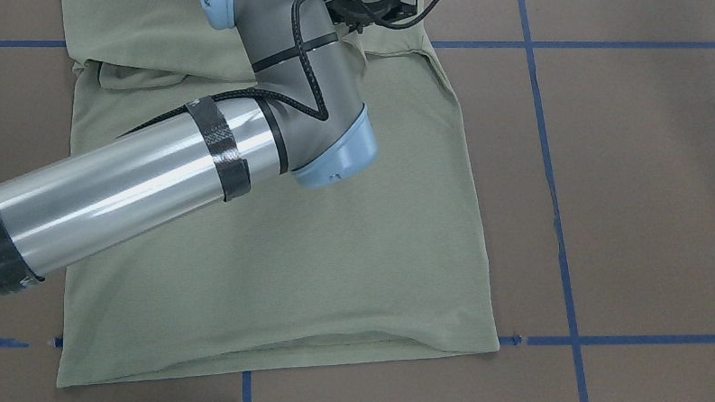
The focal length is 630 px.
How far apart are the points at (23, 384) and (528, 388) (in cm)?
59.2
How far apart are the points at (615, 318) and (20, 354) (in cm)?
72.1
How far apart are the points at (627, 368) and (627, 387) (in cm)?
2.3
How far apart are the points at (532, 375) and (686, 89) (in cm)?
46.3
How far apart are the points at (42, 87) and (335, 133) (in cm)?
52.9
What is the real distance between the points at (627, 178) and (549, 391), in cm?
29.8
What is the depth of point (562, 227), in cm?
81.3
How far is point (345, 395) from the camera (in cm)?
73.8
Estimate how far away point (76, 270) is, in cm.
77.9
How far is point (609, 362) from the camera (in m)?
0.758
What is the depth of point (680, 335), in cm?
76.5
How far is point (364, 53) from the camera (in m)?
0.887
